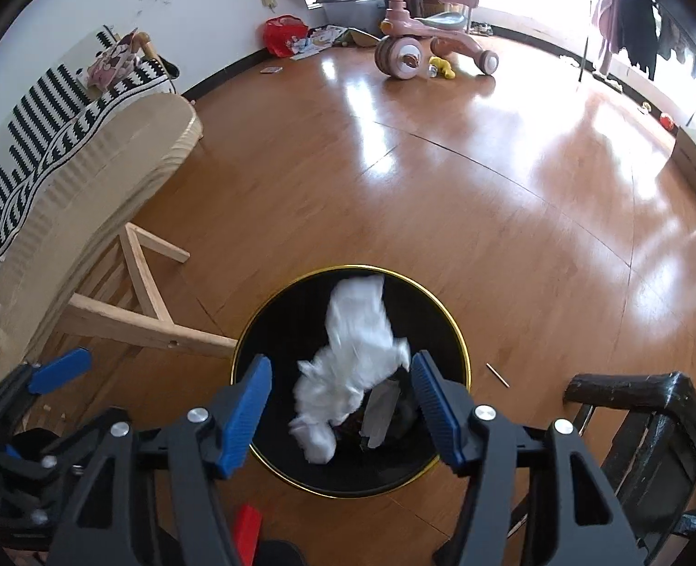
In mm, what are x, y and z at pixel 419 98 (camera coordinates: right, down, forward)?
(286, -732, 924)

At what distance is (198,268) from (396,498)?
0.707 metres

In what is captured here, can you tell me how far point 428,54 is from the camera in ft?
3.320

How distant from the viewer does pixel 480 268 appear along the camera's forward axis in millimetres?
556

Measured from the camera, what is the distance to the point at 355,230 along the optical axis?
0.653 m

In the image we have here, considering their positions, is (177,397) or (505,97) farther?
(505,97)

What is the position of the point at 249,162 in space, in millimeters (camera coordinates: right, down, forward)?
(-336, -414, 867)

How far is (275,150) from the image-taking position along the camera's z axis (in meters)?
0.878

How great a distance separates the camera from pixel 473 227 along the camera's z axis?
0.607 m

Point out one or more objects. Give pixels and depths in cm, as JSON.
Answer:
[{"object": "bin", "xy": [452, 329], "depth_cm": 26.0}, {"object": "wooden floor", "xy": [434, 140], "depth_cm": 77.9}]

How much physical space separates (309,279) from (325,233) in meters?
0.369

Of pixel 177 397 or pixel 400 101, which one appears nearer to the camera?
pixel 177 397

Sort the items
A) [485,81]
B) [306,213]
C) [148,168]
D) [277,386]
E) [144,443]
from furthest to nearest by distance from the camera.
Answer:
[485,81] → [306,213] → [277,386] → [148,168] → [144,443]

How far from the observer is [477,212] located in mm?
624

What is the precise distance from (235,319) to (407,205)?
0.487m

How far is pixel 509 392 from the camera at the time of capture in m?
0.431

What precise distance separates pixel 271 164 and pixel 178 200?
1.230 ft

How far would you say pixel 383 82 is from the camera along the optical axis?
104.1 centimetres
